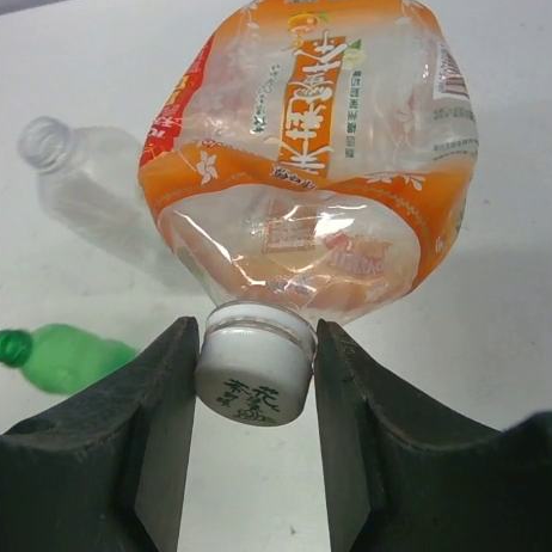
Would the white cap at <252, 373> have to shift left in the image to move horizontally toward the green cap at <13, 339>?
Yes

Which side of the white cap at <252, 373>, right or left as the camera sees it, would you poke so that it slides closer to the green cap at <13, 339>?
Right

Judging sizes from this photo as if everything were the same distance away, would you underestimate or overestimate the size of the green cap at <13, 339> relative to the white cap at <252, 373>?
Underestimate

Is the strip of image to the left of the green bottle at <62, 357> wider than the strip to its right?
No

